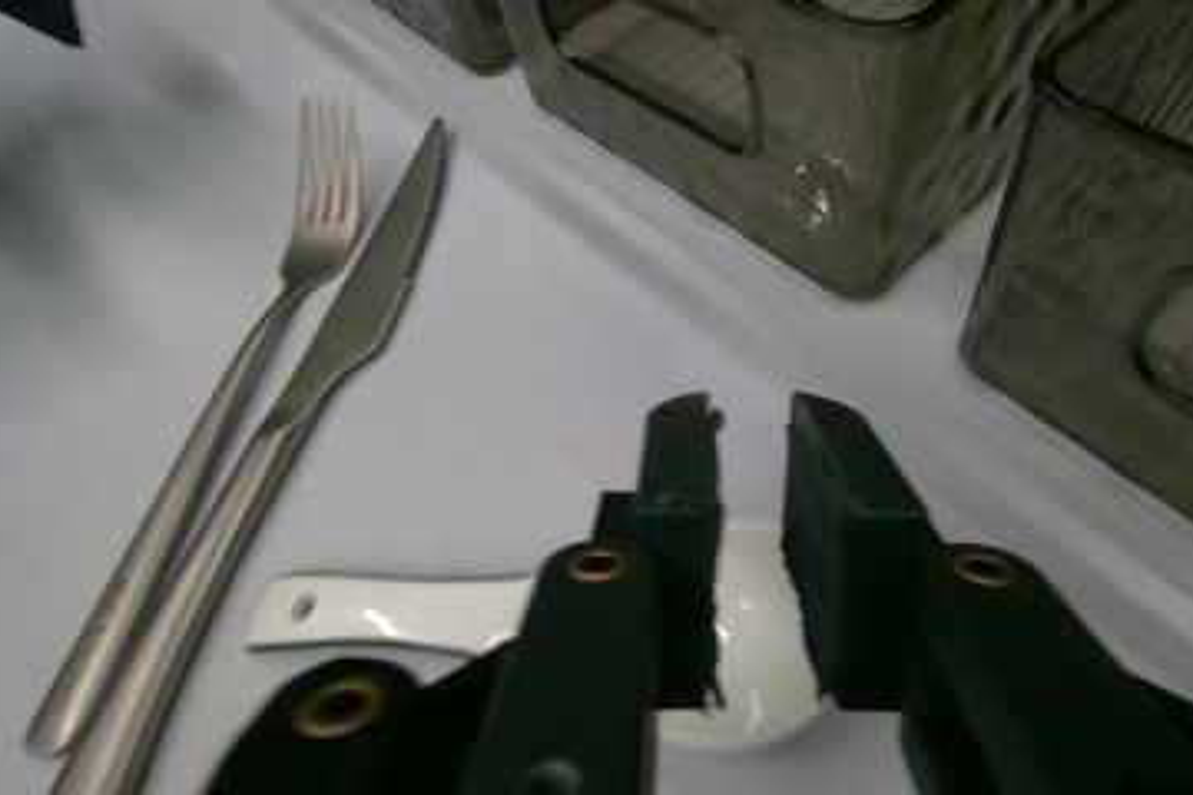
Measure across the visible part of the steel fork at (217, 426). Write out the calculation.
Real size ≈ 19.1 cm
Edges: (92, 714), (353, 115)
Size in pixels = √((353 - 92)² + (714 - 115)²) = 653 px
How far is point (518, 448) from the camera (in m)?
0.180
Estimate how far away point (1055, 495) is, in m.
0.154
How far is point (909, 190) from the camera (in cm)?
16.4
